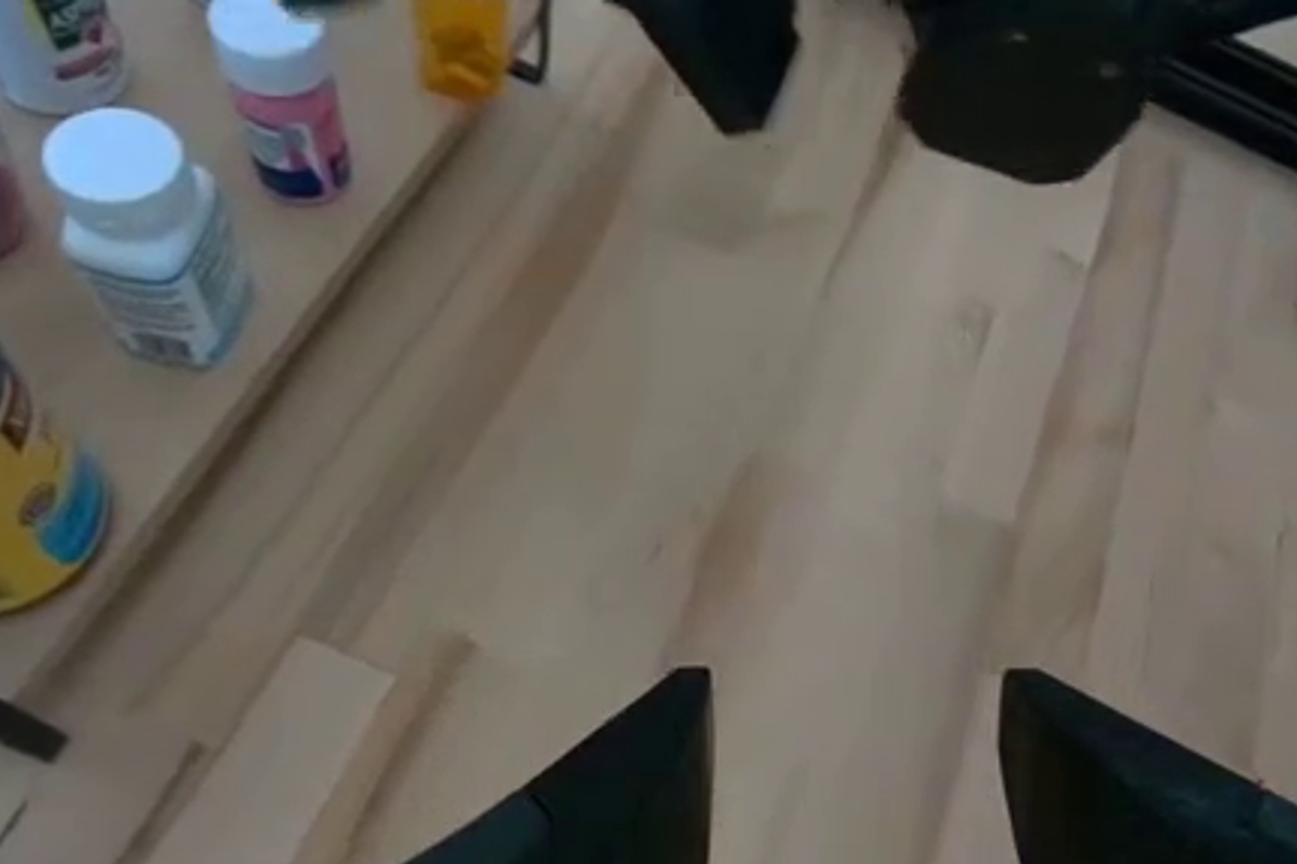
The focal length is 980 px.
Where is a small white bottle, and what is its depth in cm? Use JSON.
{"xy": [145, 227], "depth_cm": 31.1}
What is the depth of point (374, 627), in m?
0.391
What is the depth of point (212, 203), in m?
0.337
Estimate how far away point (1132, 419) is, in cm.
53.6
